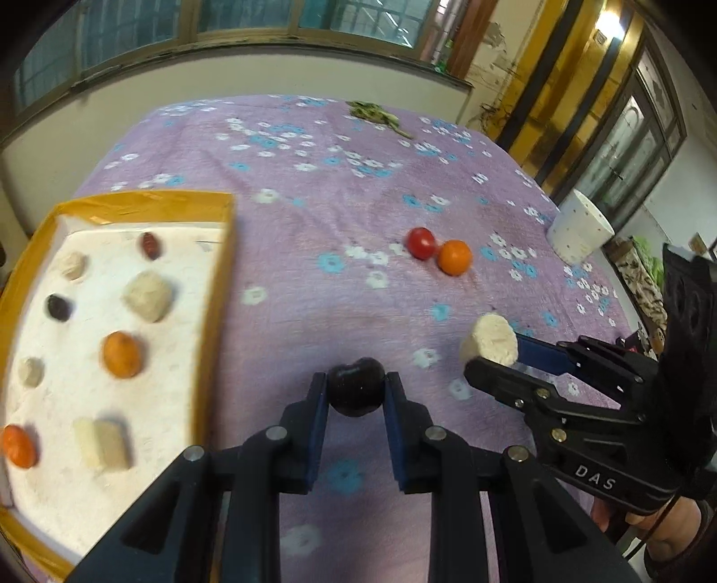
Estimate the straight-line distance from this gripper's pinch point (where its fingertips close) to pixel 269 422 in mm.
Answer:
68

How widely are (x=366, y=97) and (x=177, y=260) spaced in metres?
1.236

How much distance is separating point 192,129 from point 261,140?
0.449 ft

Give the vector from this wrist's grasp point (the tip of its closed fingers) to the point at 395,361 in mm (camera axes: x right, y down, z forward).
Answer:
(31, 4, 67)

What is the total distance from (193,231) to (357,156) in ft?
0.831

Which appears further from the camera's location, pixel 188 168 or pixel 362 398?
pixel 188 168

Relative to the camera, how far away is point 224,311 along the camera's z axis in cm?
18.8

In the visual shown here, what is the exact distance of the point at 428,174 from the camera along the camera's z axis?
1.212 feet

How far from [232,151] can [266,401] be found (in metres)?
0.325

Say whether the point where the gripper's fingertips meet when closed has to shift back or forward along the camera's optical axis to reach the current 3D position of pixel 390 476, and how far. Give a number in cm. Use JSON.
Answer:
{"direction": "forward", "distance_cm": 2.1}

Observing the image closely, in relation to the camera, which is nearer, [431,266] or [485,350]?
[485,350]

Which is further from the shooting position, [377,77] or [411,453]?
[377,77]

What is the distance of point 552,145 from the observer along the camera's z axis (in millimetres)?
952

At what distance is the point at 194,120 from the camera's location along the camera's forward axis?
1.086 feet

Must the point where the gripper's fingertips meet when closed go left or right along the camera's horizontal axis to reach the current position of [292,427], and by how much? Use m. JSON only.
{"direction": "left", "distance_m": 0.020}

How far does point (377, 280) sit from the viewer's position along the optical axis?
23.3 cm

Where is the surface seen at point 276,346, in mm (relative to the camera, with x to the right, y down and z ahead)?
(-53, 26, 183)

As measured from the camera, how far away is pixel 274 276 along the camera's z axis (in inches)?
8.41

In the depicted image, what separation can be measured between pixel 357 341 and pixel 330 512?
120 millimetres

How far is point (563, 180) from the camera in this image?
118.4 centimetres

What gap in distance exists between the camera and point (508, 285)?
0.910 ft

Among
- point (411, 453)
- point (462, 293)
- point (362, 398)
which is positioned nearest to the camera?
point (411, 453)

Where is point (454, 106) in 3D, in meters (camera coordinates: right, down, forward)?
(0.525, -1.055, 1.080)

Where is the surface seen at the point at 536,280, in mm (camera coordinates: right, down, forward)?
(236, -37, 299)

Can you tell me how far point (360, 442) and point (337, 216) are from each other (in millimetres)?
207

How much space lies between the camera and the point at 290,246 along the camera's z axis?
233mm

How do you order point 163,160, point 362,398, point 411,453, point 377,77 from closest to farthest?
point 411,453 → point 362,398 → point 163,160 → point 377,77
